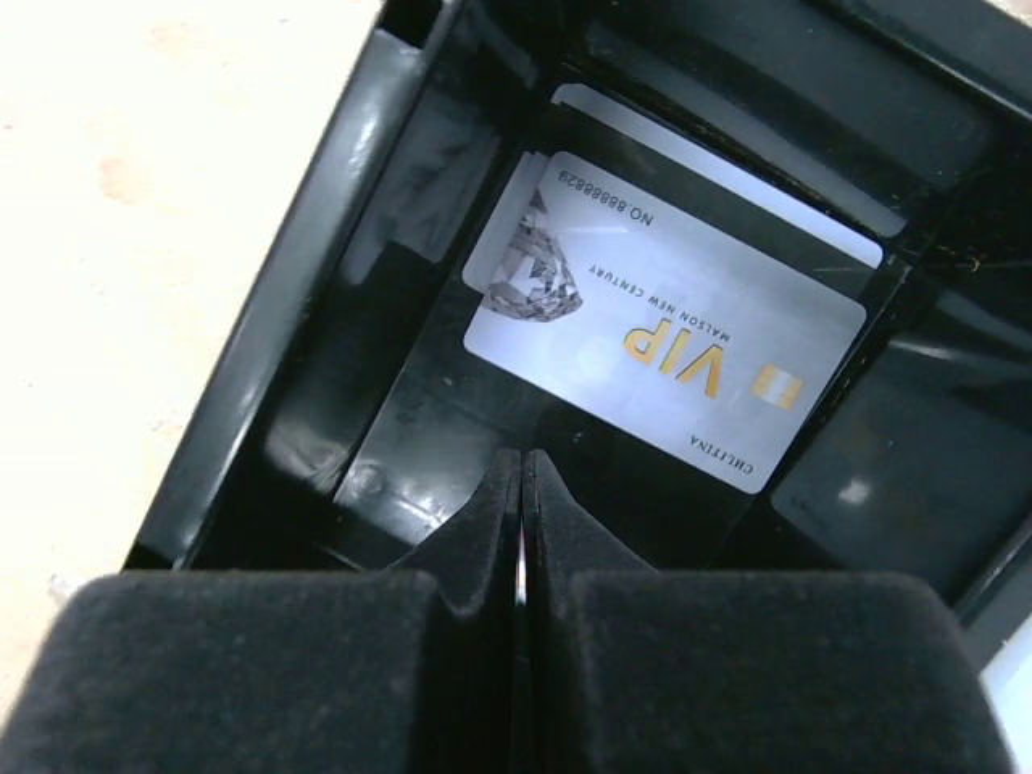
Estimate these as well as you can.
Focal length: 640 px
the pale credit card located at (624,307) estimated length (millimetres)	86
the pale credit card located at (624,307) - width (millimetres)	54
